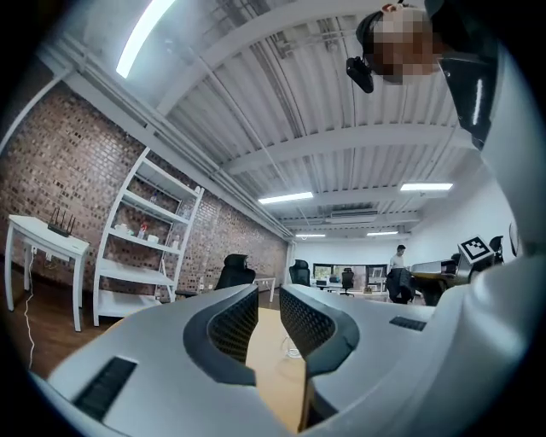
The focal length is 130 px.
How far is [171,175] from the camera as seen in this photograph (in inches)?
74.59

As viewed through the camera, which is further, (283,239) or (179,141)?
(283,239)

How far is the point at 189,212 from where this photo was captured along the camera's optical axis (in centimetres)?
219.1

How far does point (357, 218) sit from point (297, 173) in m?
2.425

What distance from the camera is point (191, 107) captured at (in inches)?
56.65

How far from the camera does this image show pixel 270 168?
266.5cm

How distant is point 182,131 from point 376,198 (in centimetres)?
436.7

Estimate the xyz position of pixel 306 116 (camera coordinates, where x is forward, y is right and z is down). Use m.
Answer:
(1.509, 0.474, -1.398)

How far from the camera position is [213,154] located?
2.396 m

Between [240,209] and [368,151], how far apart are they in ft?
10.563

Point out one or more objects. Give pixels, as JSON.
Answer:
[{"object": "distant glass", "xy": [292, 347]}]

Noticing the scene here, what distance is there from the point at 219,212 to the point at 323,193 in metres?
2.617

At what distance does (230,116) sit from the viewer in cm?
161.7

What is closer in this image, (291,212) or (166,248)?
(166,248)

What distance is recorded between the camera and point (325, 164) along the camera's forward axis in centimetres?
229.9

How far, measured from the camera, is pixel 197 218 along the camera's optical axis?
2.351m

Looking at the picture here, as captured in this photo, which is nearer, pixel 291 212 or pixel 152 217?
pixel 152 217

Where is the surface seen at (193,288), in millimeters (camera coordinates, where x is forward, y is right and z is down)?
(2053, -1528, 1399)
